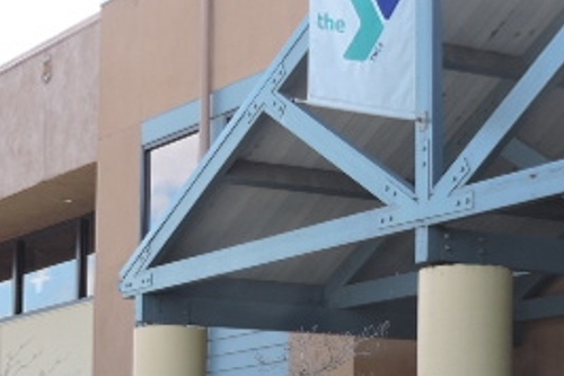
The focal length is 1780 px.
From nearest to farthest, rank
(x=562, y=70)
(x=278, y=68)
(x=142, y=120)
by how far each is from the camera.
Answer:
(x=562, y=70)
(x=278, y=68)
(x=142, y=120)

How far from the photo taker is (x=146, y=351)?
1528 centimetres

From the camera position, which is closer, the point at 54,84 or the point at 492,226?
the point at 492,226

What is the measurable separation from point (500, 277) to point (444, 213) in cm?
60

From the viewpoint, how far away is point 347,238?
1275cm

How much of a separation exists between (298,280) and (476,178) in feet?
14.2

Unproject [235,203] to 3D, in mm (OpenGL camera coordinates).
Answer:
(-389, -132, -14771)

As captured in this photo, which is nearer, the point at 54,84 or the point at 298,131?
the point at 298,131

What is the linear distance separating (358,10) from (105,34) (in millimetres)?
10278

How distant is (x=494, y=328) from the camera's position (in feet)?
39.0

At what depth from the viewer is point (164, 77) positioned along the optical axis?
2081cm

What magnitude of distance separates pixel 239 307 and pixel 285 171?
1.65 m

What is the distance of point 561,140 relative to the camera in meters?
14.8

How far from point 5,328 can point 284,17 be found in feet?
28.3

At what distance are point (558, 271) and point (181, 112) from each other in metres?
8.57

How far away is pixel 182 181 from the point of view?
20.5 m

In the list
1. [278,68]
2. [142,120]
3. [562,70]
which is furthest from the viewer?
[142,120]

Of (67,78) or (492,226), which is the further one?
(67,78)

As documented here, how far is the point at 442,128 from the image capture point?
40.0 ft

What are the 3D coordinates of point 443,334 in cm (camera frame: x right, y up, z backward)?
(108, -98, -1186)

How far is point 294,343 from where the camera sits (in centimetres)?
1801

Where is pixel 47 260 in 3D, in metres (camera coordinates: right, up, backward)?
(-3.37, -1.04, -25.63)

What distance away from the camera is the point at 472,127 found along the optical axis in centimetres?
1496
